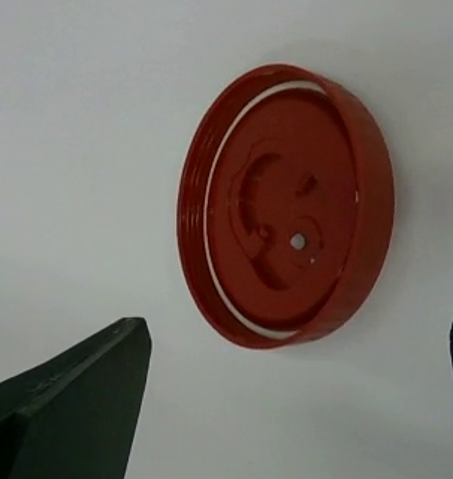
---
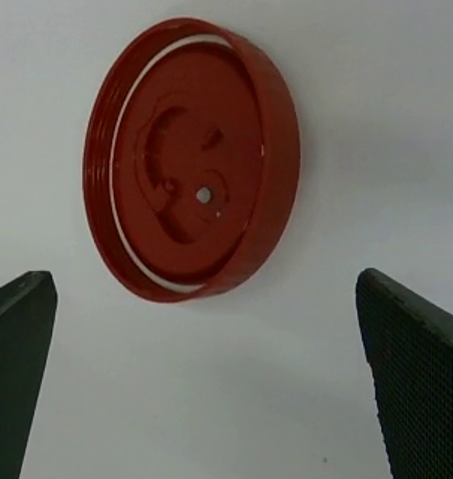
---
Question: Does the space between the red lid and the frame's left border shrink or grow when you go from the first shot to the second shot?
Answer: shrink

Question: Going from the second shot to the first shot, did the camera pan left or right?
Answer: left

